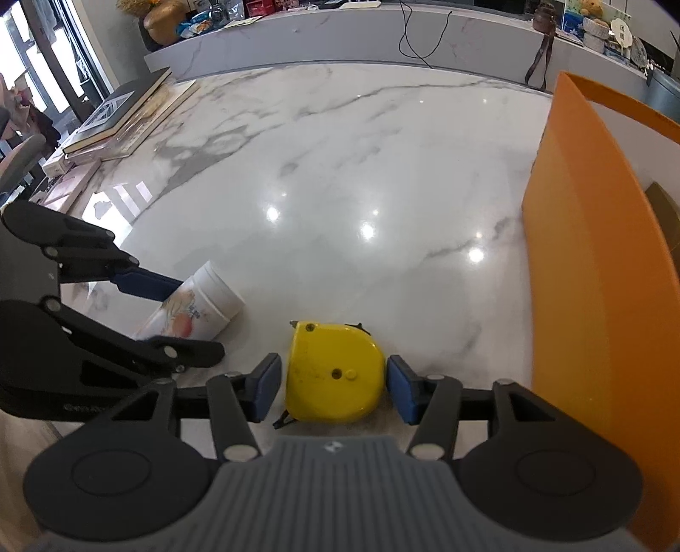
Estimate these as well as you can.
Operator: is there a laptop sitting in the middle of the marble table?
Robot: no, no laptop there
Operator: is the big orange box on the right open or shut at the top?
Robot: It's open at the top.
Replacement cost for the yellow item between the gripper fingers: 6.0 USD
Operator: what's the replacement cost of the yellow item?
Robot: It costs 6.0 USD to replace.
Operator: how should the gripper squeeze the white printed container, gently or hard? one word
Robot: Gently
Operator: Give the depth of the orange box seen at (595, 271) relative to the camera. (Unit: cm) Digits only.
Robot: 9.7
